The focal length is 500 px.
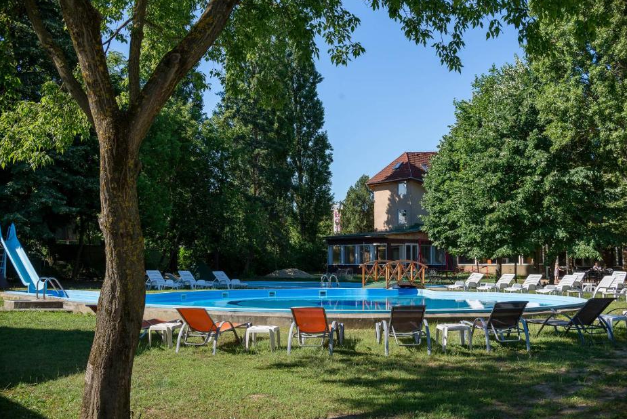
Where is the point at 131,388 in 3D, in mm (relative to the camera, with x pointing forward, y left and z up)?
(6529, 2367, -2337)

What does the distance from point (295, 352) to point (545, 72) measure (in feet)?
63.8

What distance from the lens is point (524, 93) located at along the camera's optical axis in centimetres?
2509

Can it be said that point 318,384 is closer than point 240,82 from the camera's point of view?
Yes

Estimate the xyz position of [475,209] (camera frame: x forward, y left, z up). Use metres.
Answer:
(25.39, -8.15, -0.02)

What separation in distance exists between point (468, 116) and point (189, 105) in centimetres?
1783

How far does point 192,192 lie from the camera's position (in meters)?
32.4

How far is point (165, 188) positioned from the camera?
93.9 feet

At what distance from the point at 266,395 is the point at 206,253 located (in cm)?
2873

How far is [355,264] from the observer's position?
124 feet

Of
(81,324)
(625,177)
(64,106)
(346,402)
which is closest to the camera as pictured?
(346,402)

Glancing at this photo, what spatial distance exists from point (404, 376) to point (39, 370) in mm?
5314

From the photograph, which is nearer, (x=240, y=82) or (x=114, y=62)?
(x=240, y=82)

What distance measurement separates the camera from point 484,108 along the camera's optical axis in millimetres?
29942

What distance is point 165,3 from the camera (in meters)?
9.42

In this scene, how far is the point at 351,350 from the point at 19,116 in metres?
6.81

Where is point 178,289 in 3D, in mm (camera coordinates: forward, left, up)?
(24593, 6596, -3932)

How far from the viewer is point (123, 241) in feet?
16.5

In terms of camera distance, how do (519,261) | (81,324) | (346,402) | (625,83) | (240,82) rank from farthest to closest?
(519,261) > (625,83) > (81,324) > (240,82) > (346,402)

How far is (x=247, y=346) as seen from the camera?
908 cm

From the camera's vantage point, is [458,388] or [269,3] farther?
[269,3]

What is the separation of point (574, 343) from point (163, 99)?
27.8 feet

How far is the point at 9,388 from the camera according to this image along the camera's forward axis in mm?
6457
